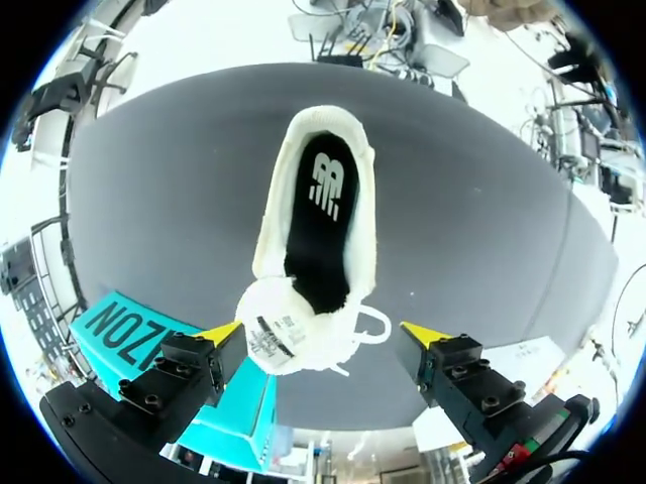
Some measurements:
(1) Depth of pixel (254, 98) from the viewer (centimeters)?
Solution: 19.6
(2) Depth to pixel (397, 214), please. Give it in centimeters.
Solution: 23.3
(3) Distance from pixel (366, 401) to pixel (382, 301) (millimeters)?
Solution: 251
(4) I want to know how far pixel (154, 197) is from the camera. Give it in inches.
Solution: 9.1
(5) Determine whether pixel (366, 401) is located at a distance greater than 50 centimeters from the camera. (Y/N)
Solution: N
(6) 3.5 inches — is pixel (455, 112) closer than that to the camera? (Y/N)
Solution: N
